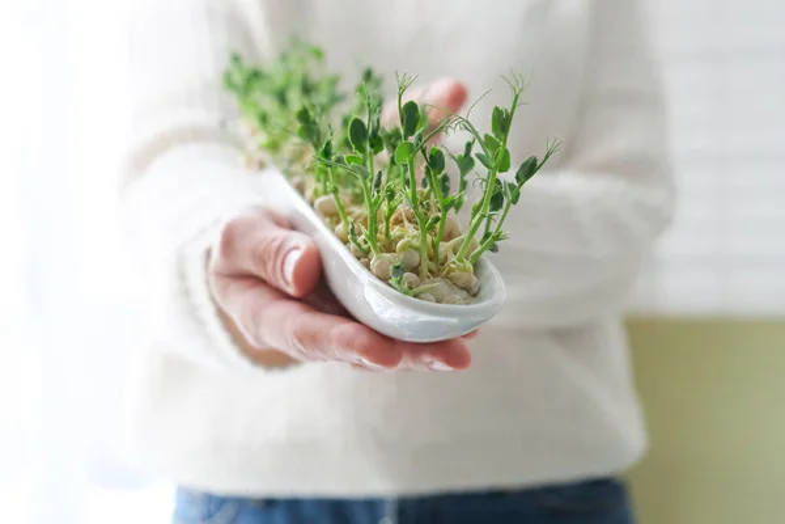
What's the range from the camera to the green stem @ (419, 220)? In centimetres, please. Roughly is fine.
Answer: Around 63 cm.
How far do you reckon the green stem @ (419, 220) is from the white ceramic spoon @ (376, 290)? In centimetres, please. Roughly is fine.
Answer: Best guess: 4 cm.
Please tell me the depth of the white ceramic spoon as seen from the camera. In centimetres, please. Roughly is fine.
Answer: Looks like 64 cm.
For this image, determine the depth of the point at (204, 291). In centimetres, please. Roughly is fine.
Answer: 92 cm from the camera.
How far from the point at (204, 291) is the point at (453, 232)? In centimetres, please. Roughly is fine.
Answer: 32 cm or so.
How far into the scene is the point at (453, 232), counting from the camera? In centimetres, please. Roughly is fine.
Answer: The point at (453, 232) sits about 65 cm away.
